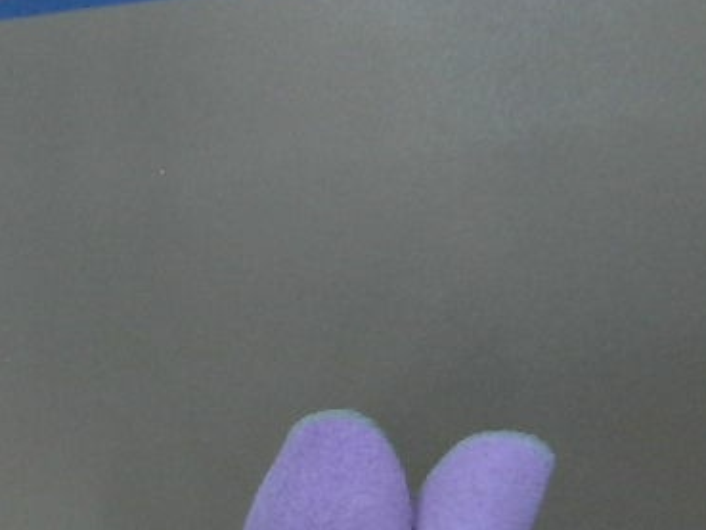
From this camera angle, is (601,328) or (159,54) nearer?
(601,328)

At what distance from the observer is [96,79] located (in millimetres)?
347

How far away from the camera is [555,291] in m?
0.326

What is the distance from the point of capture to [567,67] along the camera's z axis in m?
0.339

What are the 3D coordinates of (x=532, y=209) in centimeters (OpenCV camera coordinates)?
(6.7, -2.1, 33.1)

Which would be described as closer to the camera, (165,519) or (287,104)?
(165,519)

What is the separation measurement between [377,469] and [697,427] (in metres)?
0.153

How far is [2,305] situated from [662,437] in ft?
0.812

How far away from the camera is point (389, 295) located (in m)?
0.328

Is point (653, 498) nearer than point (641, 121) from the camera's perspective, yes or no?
Yes

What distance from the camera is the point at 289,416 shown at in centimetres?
32.3

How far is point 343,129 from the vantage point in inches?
13.37

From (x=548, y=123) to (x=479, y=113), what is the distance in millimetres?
26

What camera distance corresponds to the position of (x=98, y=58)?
1.144 feet

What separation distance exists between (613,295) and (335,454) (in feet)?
0.491

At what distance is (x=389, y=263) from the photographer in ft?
1.084

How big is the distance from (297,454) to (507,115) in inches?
6.77

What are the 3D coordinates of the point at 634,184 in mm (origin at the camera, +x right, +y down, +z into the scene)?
(105, -30, 331)

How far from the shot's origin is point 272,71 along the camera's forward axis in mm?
345

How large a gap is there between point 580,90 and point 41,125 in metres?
0.210

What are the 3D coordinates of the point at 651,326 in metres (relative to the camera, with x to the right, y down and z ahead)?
(0.108, 0.022, 0.322)
